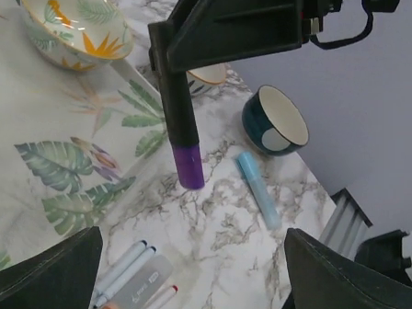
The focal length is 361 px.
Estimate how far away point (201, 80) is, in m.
0.47
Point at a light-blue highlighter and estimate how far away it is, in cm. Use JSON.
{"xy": [258, 189], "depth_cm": 50.8}
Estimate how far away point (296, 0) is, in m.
0.20
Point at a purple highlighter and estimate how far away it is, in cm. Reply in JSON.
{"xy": [180, 124], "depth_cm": 21.9}
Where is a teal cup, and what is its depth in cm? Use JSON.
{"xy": [275, 122], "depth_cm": 52.6}
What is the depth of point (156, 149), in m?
0.41
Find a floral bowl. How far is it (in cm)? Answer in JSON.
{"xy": [72, 23], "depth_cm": 40.8}
